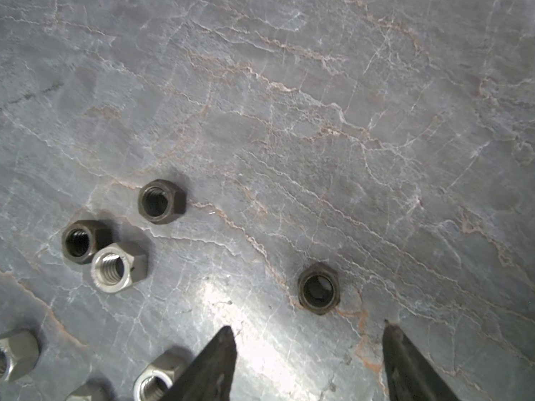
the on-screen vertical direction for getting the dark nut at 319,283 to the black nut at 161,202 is up
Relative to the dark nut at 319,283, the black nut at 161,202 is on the left in the image.
